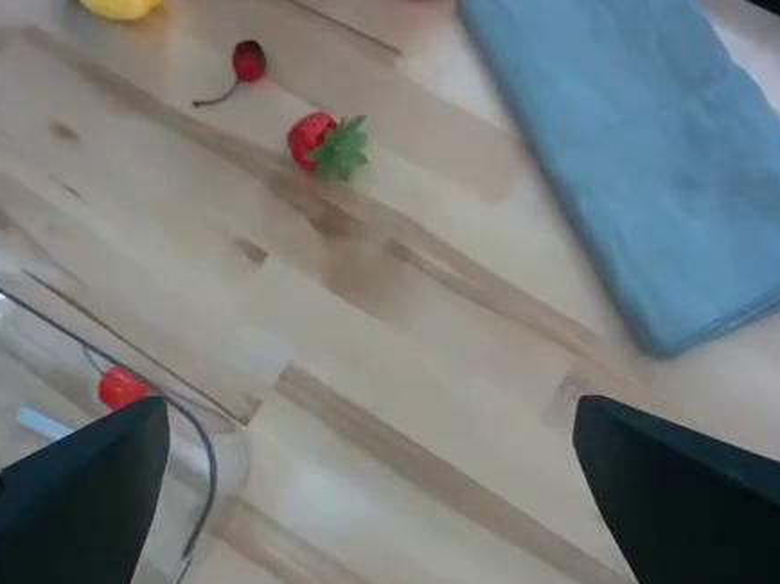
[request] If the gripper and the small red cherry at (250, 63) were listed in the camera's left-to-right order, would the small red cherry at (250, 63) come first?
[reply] yes
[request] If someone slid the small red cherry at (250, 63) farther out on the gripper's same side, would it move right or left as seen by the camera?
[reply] left
